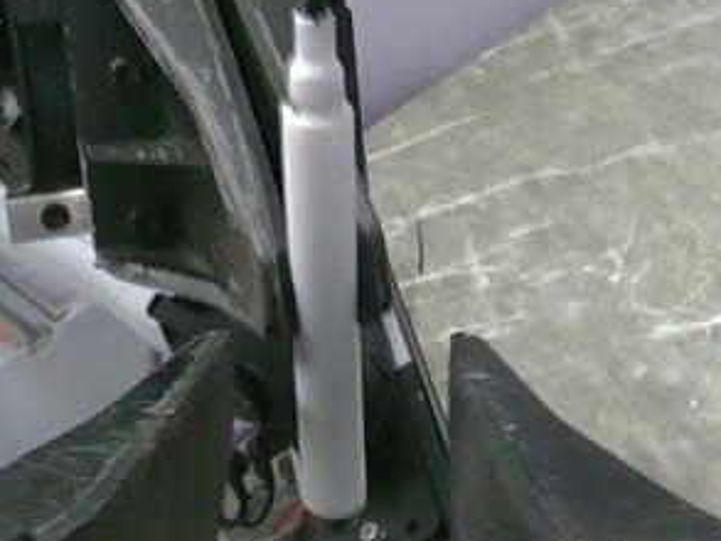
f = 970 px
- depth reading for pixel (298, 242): 13 centimeters
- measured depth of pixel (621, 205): 56 centimeters
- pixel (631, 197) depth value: 56 centimeters
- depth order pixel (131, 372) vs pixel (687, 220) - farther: pixel (131, 372)
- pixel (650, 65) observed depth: 61 centimeters
